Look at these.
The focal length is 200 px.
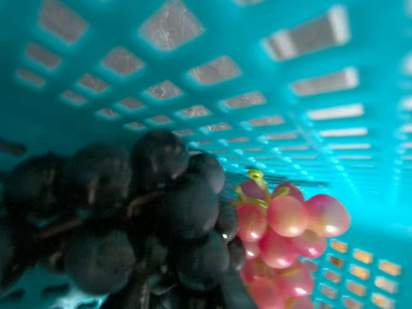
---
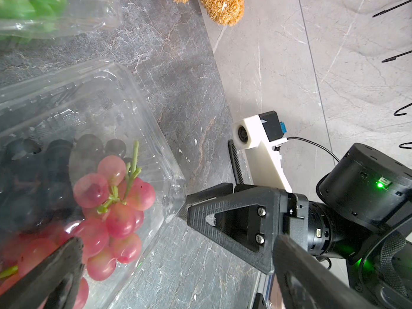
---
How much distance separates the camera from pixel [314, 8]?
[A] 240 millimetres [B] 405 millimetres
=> B
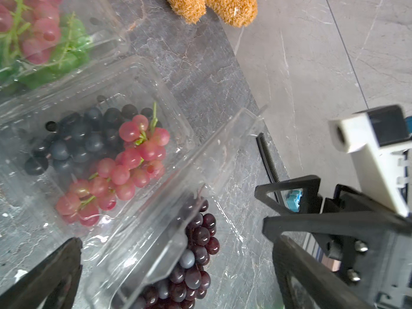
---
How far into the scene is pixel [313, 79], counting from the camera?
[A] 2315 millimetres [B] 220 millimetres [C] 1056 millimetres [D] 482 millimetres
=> D
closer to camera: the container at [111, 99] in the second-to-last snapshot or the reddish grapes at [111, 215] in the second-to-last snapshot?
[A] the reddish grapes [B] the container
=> A
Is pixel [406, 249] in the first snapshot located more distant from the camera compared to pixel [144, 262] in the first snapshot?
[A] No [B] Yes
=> B
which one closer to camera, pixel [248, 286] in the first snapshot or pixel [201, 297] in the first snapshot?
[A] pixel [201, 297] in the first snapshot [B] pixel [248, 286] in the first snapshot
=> A
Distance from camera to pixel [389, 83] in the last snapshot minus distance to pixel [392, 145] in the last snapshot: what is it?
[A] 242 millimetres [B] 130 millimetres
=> A
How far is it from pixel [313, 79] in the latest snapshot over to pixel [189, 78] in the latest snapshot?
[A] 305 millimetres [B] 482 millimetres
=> A
